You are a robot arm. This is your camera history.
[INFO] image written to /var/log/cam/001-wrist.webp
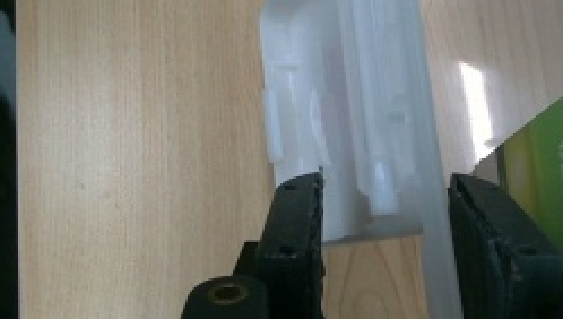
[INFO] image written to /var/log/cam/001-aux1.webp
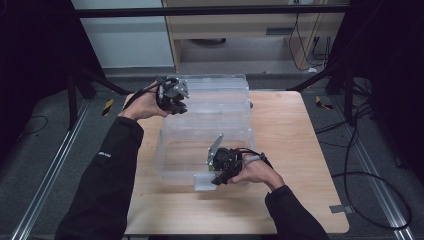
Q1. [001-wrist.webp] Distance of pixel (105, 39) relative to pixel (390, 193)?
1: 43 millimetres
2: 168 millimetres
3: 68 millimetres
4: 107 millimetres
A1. 2

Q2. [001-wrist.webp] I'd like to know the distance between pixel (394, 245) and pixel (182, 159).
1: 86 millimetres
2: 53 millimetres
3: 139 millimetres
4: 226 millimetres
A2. 1

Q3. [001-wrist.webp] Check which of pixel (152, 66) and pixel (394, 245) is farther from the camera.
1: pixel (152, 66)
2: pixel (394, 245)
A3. 1

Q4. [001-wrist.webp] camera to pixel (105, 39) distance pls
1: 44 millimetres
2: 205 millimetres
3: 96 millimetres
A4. 2

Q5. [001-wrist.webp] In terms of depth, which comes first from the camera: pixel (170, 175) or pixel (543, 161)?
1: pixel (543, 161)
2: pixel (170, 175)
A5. 1

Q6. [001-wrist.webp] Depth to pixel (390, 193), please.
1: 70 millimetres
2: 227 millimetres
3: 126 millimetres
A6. 1

